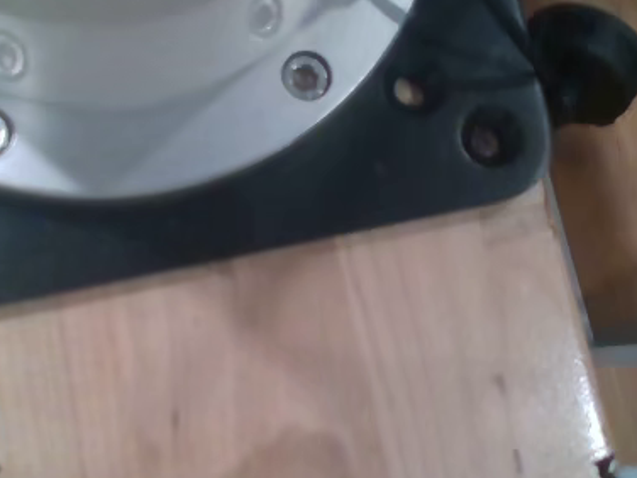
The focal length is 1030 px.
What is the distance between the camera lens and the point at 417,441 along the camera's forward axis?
19.0 centimetres

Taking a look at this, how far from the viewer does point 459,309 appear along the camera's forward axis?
0.19 metres

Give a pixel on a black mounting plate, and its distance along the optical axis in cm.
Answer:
(200, 214), 16.6 cm

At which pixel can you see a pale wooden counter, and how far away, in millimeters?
(334, 373), 189 millimeters

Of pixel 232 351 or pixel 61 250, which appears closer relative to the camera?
pixel 61 250

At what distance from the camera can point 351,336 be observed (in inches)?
7.47

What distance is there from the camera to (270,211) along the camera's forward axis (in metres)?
0.17

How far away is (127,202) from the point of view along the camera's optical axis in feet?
0.54

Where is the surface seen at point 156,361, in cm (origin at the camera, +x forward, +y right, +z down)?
(18.4, -2.9, 2.2)

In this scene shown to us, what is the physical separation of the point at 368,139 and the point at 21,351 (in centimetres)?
7.0

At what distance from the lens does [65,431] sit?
18.0cm

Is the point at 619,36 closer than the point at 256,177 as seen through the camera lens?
No

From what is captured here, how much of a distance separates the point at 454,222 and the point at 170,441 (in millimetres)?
66

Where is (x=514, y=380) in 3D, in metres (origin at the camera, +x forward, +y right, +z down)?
(0.193, 0.036, 0.026)

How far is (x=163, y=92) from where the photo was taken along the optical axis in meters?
0.13

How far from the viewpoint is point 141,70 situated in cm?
11.6

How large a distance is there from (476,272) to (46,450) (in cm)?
8.4
